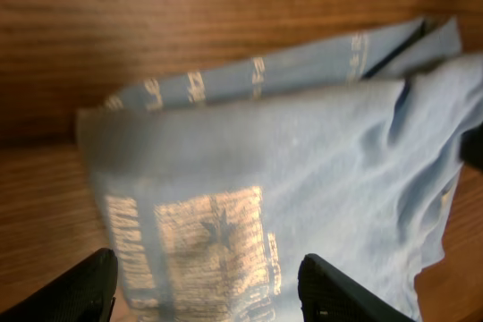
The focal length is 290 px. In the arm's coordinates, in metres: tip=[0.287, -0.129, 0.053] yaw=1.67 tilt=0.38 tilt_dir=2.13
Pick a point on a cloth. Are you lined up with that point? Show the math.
Cloth: pixel (241, 184)
Going straight down, the gripper lands at: (175, 206)
Gap right in the image ~ 0.034 m
Gap up in the image ~ 0.007 m
Image right, in the arm's axes = (cos(yaw), sin(yaw)) = (cos(1.67), sin(1.67)) = (-0.099, 0.995)
Image up, in the arm's axes = (-sin(yaw), cos(yaw)) = (-0.995, -0.099)
Move = gap right * image right + gap up * image up = 0.034 * (-0.099, 0.995) + 0.007 * (-0.995, -0.099) = (-0.010, 0.033) m
New position = tip + move = (0.287, -0.129) + (-0.010, 0.033) = (0.277, -0.096) m
Length of the move = sqrt((-0.010)**2 + 0.033**2) = 0.034 m
Lined up (within 0.02 m)? 0.034 >= 0.02, so no
